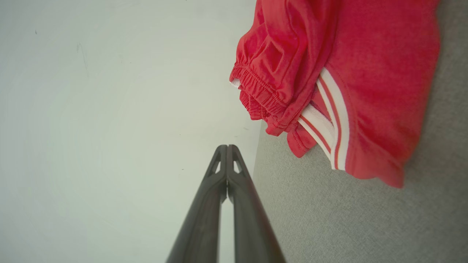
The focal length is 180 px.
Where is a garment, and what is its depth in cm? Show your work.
Location: (359, 118)
Edges: (323, 64), (426, 99)
Apparent size = √((426 − 323)² + (99 − 64)²) = 109 px
Actual size ≈ 7.2 cm
Depth = focal length × actual size ÷ apparent size = 180 × 7.2 ÷ 109 = 11.9 cm
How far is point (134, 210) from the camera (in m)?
0.799
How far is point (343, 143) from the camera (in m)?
0.137
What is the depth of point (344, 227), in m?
0.162
